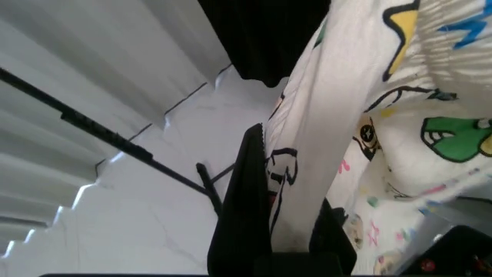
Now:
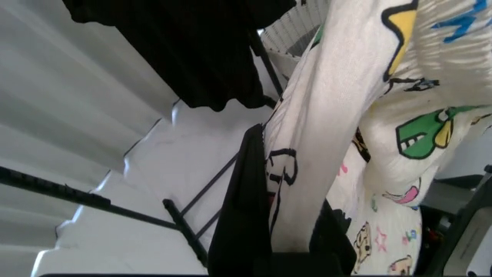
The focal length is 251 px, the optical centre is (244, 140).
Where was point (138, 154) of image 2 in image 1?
[179, 114]
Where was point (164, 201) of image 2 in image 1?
[198, 165]
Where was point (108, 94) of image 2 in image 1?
[162, 50]
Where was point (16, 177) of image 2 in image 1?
[78, 117]
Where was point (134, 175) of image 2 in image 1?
[173, 133]
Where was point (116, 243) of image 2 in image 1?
[147, 193]
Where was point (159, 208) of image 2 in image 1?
[192, 170]
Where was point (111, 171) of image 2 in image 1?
[153, 126]
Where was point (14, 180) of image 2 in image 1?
[76, 120]
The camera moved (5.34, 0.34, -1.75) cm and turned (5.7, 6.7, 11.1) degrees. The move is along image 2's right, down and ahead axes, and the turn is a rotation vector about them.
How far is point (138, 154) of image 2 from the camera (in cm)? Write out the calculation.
Same point in image 1: (179, 114)
Lens distortion: small
Corrected for the turn = (179, 114) rotated by (-5.7, -6.7, -11.1) degrees = (145, 155)
Parallax in x = 145 - 138 = 7 px, too small to triangulate
Depth by eye: about 149.6 cm
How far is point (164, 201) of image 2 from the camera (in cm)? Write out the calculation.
Same point in image 1: (198, 165)
Lens distortion: small
Corrected for the turn = (198, 165) rotated by (-5.7, -6.7, -11.1) degrees = (174, 203)
Parallax in x = 174 - 164 = 10 px
Pixels from centre = 174 - 244 = -70 px
Depth = (focal length * move right - pixels from centre * move ahead) / parallax = (251 * 5.34 - (-70) * (-1.75)) / 10 = (1340.34 - 122.5) / 10 = 1217.84 / 10 = 121.8 cm
